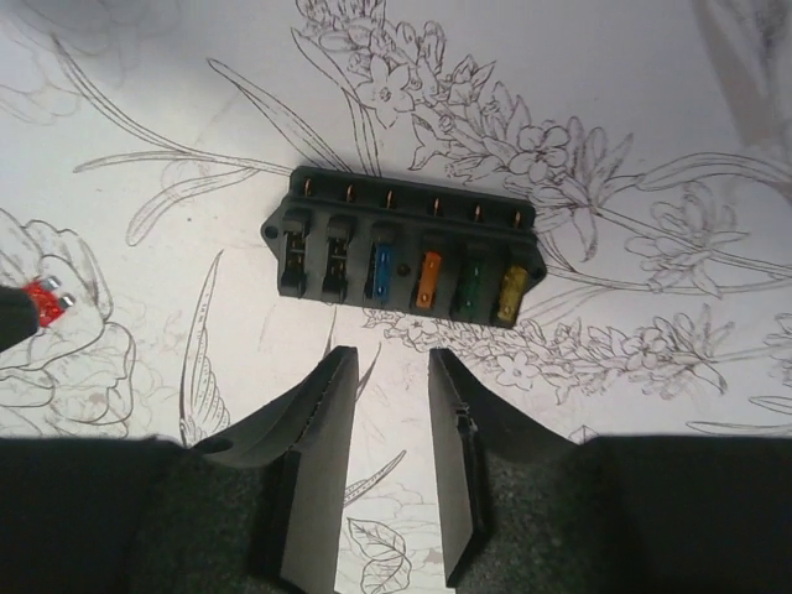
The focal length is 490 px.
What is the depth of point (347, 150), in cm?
18.6
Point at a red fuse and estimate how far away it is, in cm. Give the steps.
Location: (51, 306)
Endpoints: (33, 281), (59, 316)
Size in pixels = √((59 - 33)² + (316 - 281)²) = 44 px
Actual size ≈ 1.8 cm
Distance from the camera = focal length · actual size / size in pixels = 490 · 1.8 / 44 = 20.0 cm
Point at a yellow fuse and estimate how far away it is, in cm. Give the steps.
Location: (515, 281)
Endpoints: (502, 321), (520, 267)
Size in pixels = √((520 - 502)² + (321 - 267)²) = 57 px
Actual size ≈ 2.0 cm
Distance from the camera = focal length · actual size / size in pixels = 490 · 2.0 / 57 = 17.2 cm
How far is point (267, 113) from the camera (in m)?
0.181
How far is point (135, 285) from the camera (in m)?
0.212
